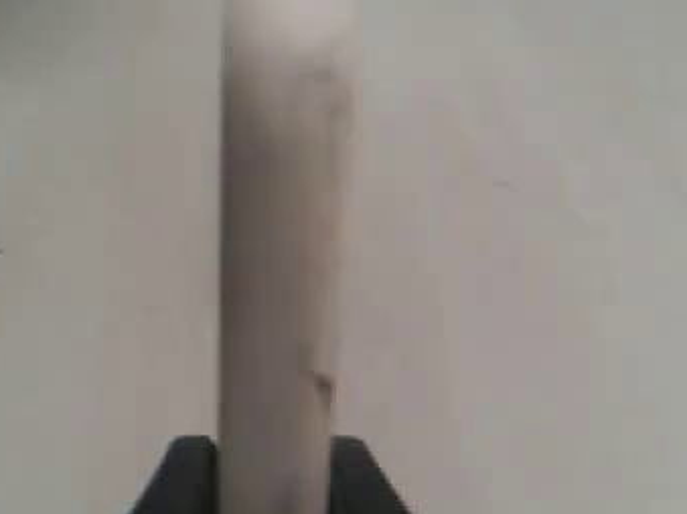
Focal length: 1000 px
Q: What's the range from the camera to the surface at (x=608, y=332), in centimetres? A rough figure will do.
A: I'd say 41 cm.
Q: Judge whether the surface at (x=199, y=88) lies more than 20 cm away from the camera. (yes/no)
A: yes
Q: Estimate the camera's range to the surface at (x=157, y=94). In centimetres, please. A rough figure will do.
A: Its depth is about 59 cm.
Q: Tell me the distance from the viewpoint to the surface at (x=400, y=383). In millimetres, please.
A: Depth: 397 mm.
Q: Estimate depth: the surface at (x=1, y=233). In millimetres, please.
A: The camera is 502 mm from the surface at (x=1, y=233).
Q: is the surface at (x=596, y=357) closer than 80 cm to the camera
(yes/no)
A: yes
